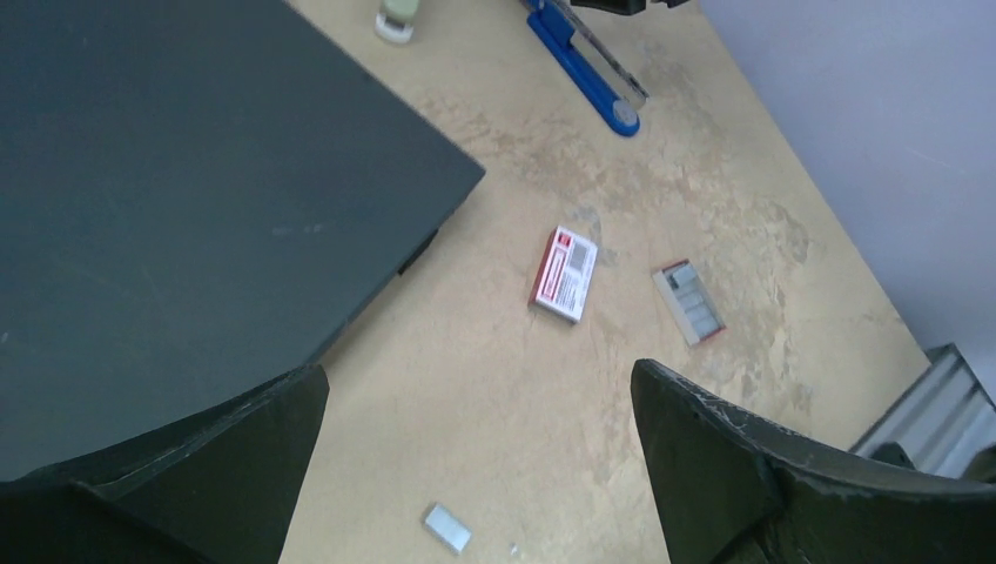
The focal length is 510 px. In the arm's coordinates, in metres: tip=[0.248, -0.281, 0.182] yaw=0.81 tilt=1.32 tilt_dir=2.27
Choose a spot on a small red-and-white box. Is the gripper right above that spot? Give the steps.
Small red-and-white box: at (562, 284)
Going straight down, the gripper lands at: (375, 452)
Error right in the picture: about 0.118 m
Error up in the picture: about 0.122 m
Picture right, in the arm's axes = (cos(yaw), sin(yaw)) = (cos(0.81), sin(0.81)) = (0.689, 0.724)
Picture up, in the arm's axes = (-sin(yaw), cos(yaw)) = (-0.724, 0.689)
Move = error right * picture right + error up * picture up = 0.118 * (0.689, 0.724) + 0.122 * (-0.724, 0.689) = (-0.007, 0.169) m
Goal = tip + move = (0.248, -0.281) + (-0.007, 0.169) = (0.241, -0.112) m
Distance to move = sqrt((-0.007)^2 + 0.169^2) = 0.169 m
Lined up (within 0.02 m)? 0.169 >= 0.02, so no
